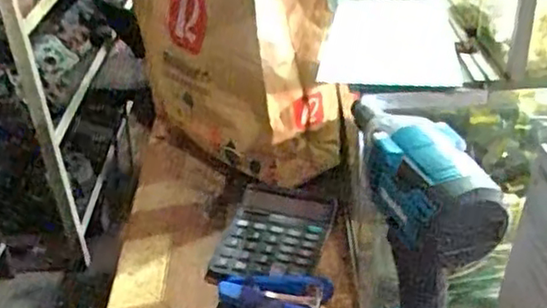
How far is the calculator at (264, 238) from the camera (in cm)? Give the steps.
Opposite edges: (207, 276), (336, 202)
True span: about 17.6 cm
Span in pixels = sqrt((336 - 207)^2 + (276 - 202)^2) = 149 px
Focal length: about 660 px
Depth = focal length * true span / span in pixels = 660 * 17.6 / 149 = 78.0 cm
